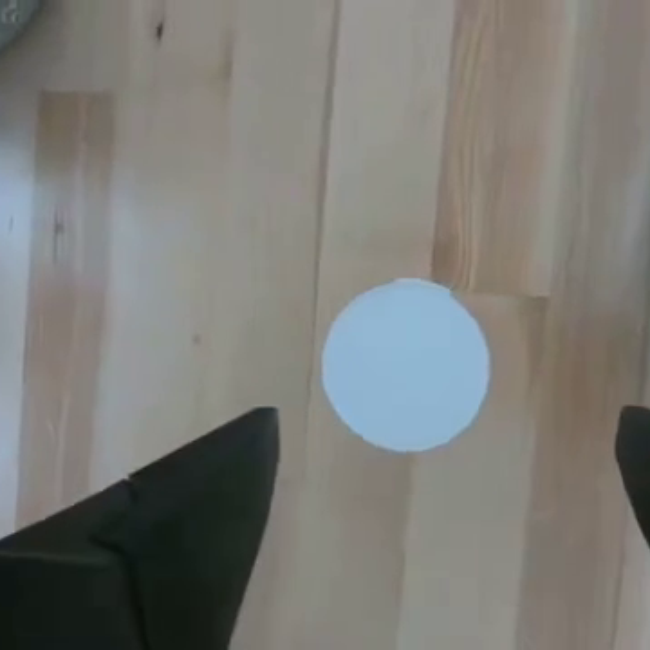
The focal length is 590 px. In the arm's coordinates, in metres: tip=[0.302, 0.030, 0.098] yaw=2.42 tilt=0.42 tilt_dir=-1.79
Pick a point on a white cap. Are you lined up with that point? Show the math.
White cap: at (407, 363)
Where the gripper would land: (470, 397)
Offset right in the image ≈ -0.017 m
Offset up in the image ≈ 0.009 m
Image right, in the arm's axes = (cos(yaw), sin(yaw)) = (cos(2.42), sin(2.42)) = (-0.751, 0.661)
Image up, in the arm's axes = (-sin(yaw), cos(yaw)) = (-0.661, -0.751)
Move = offset right · image right + offset up · image up = -0.017 · (-0.751, 0.661) + 0.009 · (-0.661, -0.751) = (0.007, -0.018) m
Goal = tip + move = (0.302, 0.030) + (0.007, -0.018) = (0.309, 0.012) m
Distance to move = √(0.007² + (-0.018)²) = 0.019 m
Lined up (within 0.02 m)? 0.019 < 0.02, so yes
